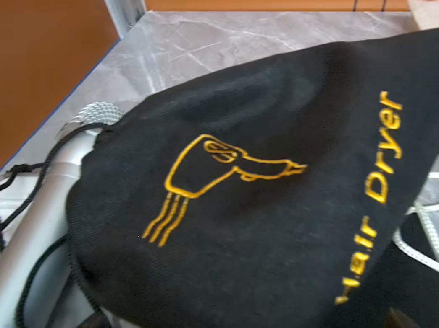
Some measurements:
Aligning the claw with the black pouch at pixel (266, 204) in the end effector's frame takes 0.3 inches to the right and 1.1 inches up.
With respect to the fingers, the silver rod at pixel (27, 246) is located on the left.
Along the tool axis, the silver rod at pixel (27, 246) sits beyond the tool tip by 1.9 inches.
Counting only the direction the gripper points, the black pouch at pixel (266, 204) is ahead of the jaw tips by 1.1 inches.
